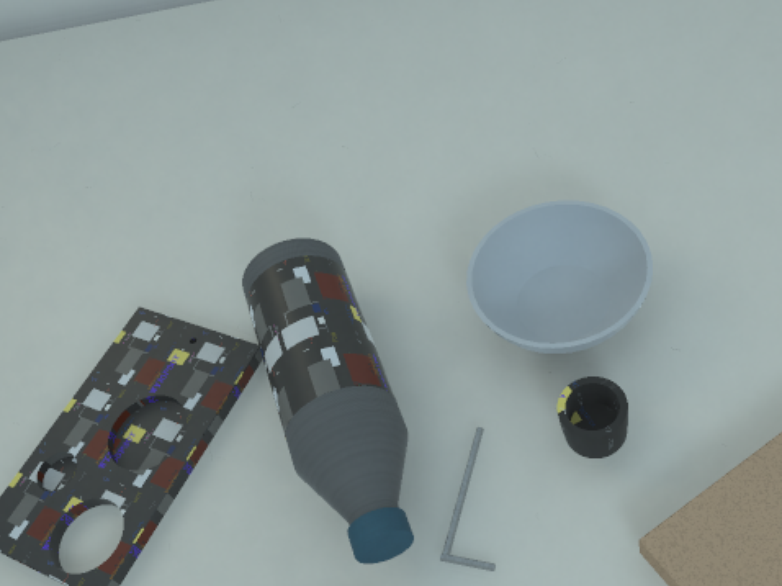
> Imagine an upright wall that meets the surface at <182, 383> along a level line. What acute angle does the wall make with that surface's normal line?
Approximately 0°.
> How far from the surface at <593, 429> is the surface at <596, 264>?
Approximately 11.0 centimeters.
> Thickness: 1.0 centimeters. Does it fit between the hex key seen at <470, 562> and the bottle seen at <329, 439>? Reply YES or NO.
YES.
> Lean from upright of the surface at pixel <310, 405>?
Approximately 72°.
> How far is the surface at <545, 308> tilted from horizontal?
Approximately 0°.
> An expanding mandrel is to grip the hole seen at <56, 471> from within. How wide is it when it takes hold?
Approximately 2.5 centimeters.
